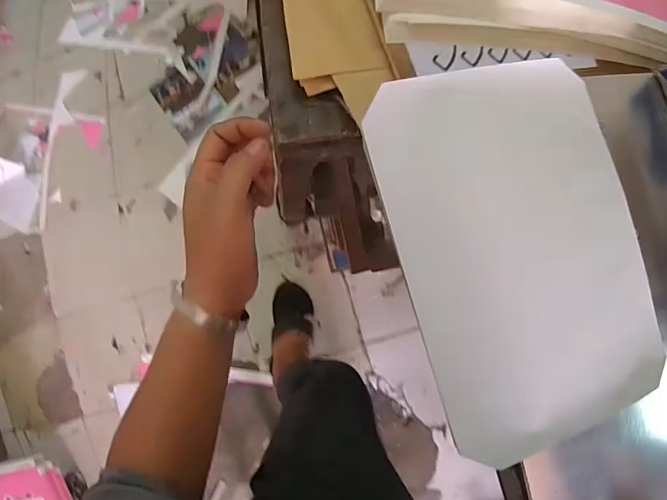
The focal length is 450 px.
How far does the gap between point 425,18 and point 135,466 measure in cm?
54.3

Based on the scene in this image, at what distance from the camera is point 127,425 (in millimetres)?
315

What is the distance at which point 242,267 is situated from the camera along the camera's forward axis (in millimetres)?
318

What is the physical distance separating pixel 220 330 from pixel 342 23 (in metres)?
0.409

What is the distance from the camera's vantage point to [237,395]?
1.109 meters

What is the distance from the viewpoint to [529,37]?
49.7cm

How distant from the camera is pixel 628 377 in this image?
34.1 centimetres

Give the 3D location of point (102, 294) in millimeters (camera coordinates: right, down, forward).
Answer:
(-633, 116, 1104)

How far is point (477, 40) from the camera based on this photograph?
49.5 cm

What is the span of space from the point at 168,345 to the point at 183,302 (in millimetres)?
36

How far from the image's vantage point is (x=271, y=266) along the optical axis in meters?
1.157

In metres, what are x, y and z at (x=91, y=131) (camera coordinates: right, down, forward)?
(-0.698, -0.334, 1.115)

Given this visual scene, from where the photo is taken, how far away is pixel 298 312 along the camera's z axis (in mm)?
1144

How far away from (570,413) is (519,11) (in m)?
0.467

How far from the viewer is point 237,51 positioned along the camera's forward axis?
1.202 metres

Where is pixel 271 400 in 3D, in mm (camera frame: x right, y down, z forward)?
(-167, 385, 1107)
